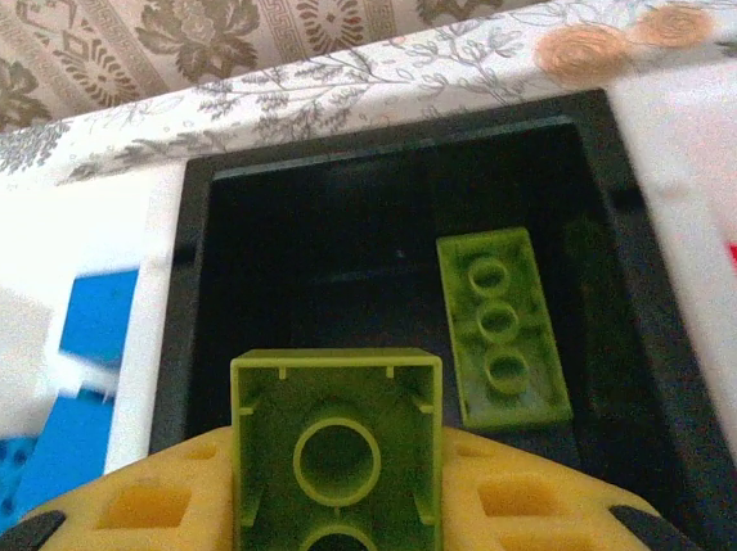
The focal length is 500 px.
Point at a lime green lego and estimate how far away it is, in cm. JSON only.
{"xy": [338, 455], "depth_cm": 7.9}
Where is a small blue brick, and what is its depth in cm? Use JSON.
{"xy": [95, 328], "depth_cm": 18.9}
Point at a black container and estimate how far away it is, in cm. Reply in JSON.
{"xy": [306, 238], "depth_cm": 17.9}
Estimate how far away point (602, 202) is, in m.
0.118
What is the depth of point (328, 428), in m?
0.079
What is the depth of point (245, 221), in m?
0.158
